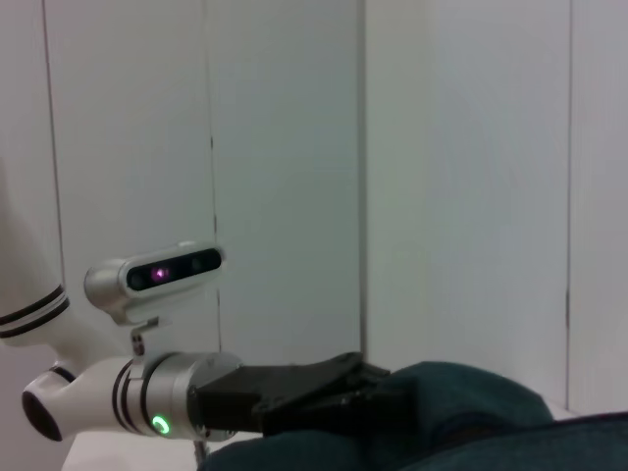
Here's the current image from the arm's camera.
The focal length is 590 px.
Checking point (593, 195) against point (536, 350), the farther from the camera turns out to be point (536, 350).
Along the camera's viewing axis, point (431, 102) is 98 cm out.
Ranking point (234, 241) and point (19, 31) by depth, the farther comes out as point (234, 241).
Of point (437, 52) and point (183, 65), the camera is closer to point (437, 52).
Measured point to point, point (234, 241) and point (19, 31) are 57 cm apart.
The direct distance between point (437, 52) and point (183, 65) works out to 53 cm.
A straight line from point (593, 195) to point (536, 350) would be 21 cm long.
